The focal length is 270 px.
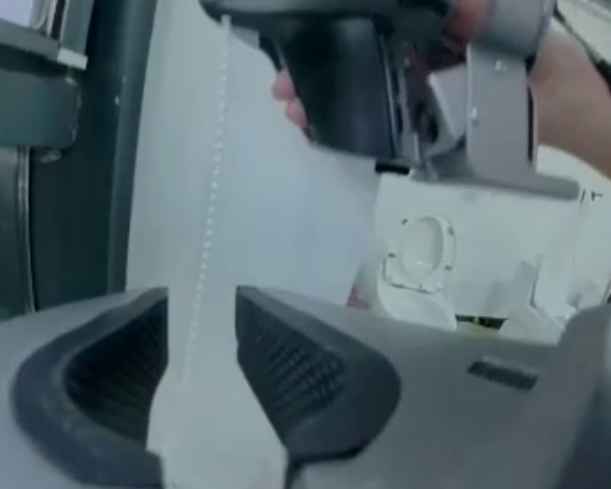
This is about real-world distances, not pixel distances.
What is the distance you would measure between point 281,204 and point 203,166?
7.8 centimetres

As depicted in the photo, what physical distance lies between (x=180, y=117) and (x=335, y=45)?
0.540ft

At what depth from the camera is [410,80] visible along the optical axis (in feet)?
0.388

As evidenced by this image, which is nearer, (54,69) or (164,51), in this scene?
(54,69)

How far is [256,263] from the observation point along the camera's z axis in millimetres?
261

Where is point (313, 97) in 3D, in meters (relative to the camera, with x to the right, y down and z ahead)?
(0.007, -0.068, 0.119)

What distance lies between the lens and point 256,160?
0.224m

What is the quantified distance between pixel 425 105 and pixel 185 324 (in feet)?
0.980

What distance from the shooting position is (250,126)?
0.700 feet

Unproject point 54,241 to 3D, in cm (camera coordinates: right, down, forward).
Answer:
(-26.8, 1.7, 22.0)

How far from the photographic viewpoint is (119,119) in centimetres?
17.5

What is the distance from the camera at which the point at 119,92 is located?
165 millimetres

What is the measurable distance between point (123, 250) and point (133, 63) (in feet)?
0.632

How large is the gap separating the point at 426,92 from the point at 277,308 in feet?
0.309

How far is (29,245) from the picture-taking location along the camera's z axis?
0.222m

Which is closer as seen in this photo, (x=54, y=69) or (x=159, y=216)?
(x=54, y=69)

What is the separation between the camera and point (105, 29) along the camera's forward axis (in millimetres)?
140

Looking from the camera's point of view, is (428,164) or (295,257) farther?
(295,257)

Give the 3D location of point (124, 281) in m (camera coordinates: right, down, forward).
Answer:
(-0.193, 0.053, 0.265)

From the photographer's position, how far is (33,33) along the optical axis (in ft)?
0.269

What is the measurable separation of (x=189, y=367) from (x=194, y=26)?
382 mm
